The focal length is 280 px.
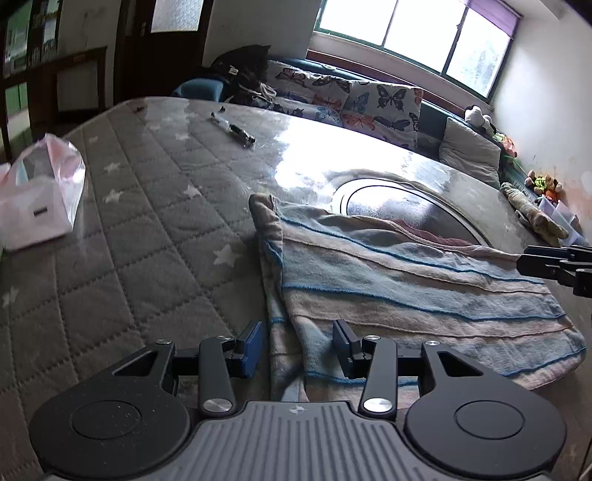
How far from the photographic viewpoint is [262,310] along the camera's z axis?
0.186 metres

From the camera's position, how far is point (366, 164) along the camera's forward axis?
1.405ft

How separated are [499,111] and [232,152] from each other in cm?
324.5

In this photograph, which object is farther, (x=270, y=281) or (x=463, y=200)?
(x=463, y=200)

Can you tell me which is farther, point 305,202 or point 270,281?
point 305,202

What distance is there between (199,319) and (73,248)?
0.451 feet

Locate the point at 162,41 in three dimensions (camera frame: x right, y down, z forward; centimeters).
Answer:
(-118.3, -187.4, 158.0)

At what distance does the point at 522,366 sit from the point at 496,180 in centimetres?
217.2

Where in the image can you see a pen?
(232, 129)

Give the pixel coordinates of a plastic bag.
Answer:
(40, 192)

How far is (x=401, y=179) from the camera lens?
42.2cm

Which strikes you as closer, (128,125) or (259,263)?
(259,263)

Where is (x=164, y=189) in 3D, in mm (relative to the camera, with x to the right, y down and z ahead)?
(-141, -71, 255)

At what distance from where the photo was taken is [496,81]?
6.615 feet

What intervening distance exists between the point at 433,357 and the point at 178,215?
0.756 feet

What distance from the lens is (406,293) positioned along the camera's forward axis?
0.709 ft

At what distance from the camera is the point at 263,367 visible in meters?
0.153

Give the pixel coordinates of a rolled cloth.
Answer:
[536,214]

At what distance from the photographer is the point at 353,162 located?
1.372 feet

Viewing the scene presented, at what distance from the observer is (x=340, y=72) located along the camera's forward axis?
161.7 centimetres
